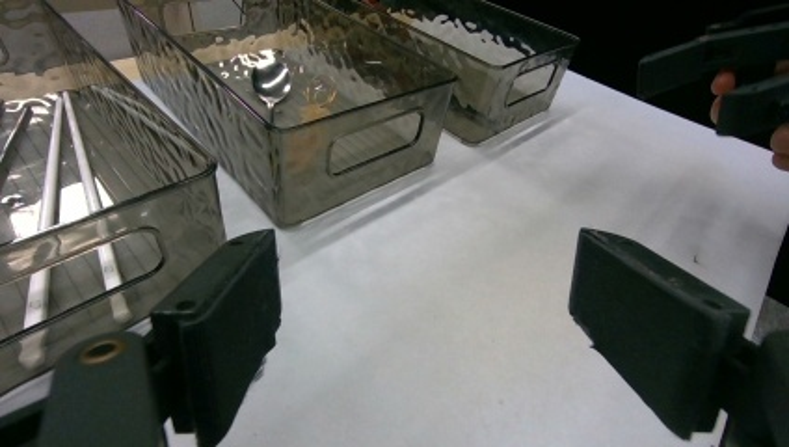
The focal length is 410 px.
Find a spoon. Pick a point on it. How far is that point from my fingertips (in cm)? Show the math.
Where the fingertips would meet: pixel (428, 250), depth ~ 11.4 cm
Spoon: pixel (272, 77), depth ~ 37.0 cm
Forward = object depth - fingertip depth = 37.0 - 11.4 = 25.6 cm
Right of the fingertips ~ -12.1 cm
Down from the fingertips ~ -14.3 cm
Distance = sqrt(forward**2 + right**2 + down**2) = sqrt(25.6**2 + (-12.1)**2 + (-14.3)**2) = 31.7 cm
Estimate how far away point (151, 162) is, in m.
0.263
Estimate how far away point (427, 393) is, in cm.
20.0
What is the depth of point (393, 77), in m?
0.343
